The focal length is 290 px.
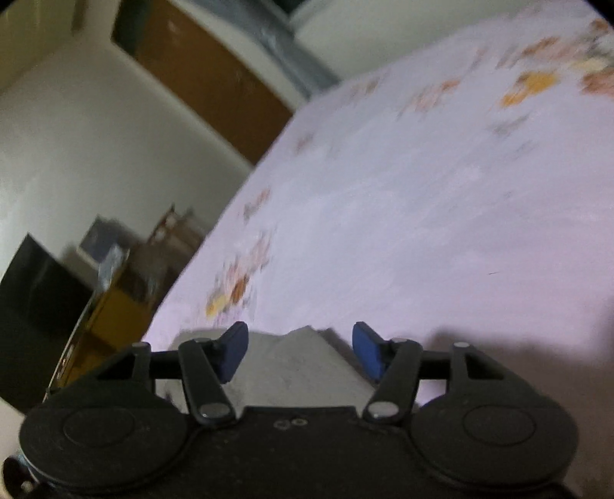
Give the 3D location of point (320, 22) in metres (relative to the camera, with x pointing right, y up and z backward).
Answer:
(0.091, 1.329, -1.157)

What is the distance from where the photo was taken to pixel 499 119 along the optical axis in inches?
10.58

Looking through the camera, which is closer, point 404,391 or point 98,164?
point 404,391

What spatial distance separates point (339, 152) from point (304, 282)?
338 millimetres

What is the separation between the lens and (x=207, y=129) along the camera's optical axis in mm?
2245

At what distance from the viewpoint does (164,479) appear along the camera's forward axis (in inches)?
1.36

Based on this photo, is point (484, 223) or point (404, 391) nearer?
point (404, 391)

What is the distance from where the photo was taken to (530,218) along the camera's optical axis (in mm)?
183

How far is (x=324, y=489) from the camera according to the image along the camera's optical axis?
36mm

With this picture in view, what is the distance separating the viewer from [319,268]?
367mm

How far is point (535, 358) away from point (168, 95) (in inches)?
109.30

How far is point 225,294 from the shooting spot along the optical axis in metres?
0.548

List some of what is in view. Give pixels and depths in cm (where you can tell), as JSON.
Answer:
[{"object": "yellow cabinet", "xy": [111, 315], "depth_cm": 141.0}, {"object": "pants", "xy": [296, 361]}]

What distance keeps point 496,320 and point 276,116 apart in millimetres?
2046

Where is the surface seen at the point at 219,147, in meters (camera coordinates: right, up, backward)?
(-0.761, 1.041, -2.347)

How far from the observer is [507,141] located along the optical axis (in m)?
0.244

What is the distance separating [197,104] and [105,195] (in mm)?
1059

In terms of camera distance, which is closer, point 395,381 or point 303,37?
point 395,381
